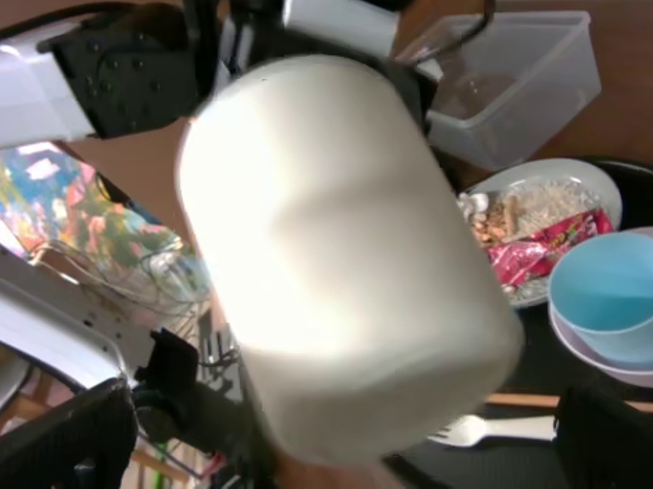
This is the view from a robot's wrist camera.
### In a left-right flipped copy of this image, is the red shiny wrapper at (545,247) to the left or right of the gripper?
Left

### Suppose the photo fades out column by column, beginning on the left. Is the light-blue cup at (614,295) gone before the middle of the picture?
No

